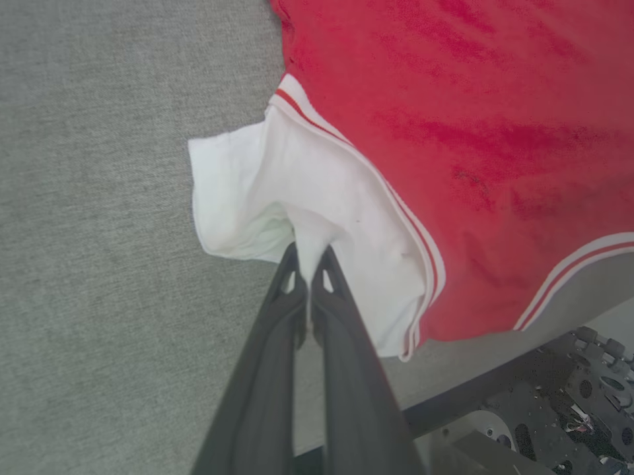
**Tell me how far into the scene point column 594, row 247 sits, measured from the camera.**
Its depth is about 0.207 m.

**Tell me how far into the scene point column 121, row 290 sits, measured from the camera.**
Its depth is about 0.145 m.

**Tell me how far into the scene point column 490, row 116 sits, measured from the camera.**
Its depth is about 0.184 m.

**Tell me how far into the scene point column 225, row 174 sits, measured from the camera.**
Its depth is about 0.148 m.

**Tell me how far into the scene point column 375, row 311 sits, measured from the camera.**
Its depth is about 0.149 m.

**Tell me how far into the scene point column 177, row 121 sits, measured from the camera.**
Its depth is about 0.153 m.

